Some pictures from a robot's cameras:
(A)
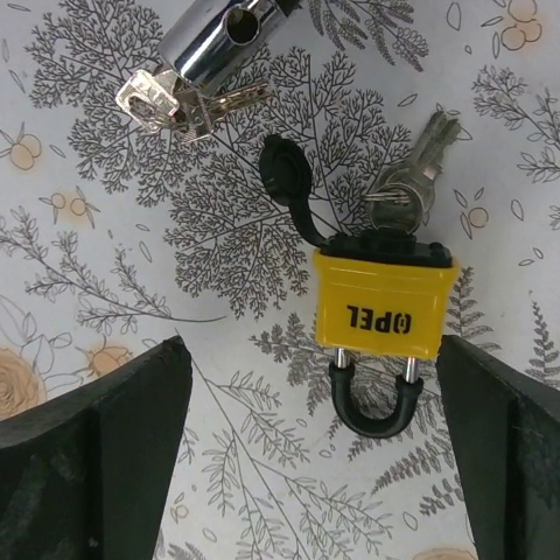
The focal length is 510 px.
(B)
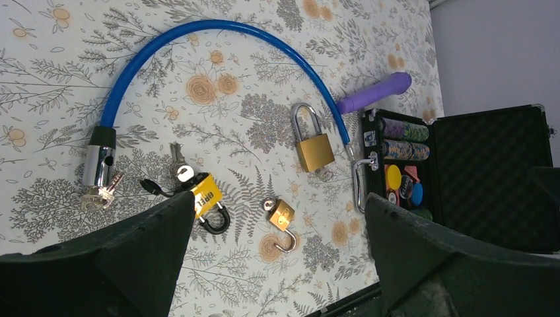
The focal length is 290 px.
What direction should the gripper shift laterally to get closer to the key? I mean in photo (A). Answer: right
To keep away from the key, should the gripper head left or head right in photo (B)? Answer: right
